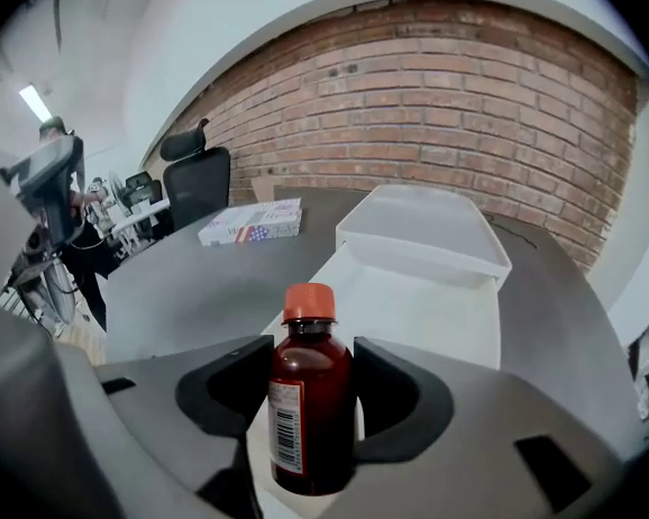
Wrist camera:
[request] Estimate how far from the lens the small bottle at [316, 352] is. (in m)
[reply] about 0.077 m
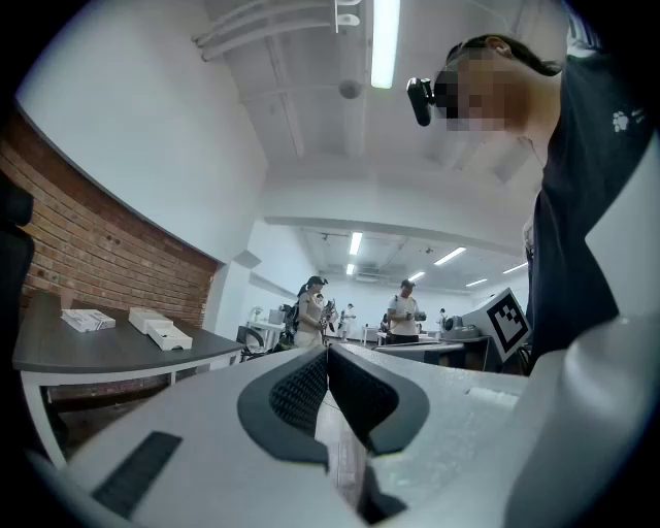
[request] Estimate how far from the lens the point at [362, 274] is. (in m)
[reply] about 5.928 m
